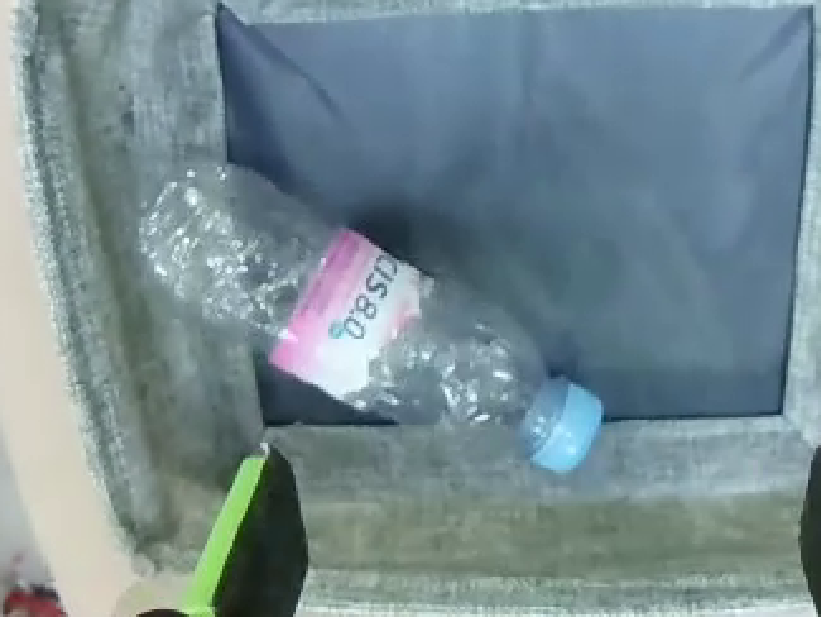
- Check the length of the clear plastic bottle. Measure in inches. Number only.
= 6.8
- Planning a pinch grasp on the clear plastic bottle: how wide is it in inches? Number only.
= 2.0
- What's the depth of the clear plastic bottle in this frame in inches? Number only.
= 11.2
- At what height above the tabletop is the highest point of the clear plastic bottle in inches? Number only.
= 2.1
